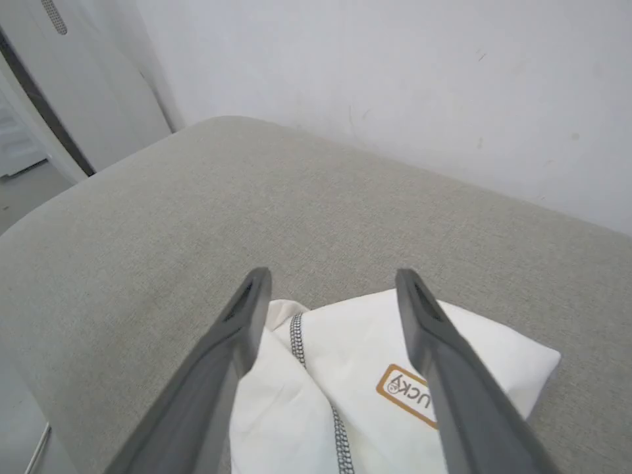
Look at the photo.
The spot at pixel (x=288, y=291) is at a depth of 33.2 centimetres.
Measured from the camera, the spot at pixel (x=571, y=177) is 46.4 centimetres away.
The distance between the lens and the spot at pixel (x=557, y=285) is 28.0 centimetres.
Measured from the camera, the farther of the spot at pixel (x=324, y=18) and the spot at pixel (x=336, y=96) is the spot at pixel (x=336, y=96).
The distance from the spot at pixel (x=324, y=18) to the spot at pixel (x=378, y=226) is 38.4 centimetres.
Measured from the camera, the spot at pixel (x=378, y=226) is 38.6 centimetres away.
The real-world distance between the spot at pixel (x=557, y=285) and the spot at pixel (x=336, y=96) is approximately 51.2 centimetres.
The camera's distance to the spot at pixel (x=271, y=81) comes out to 70.0 centimetres.
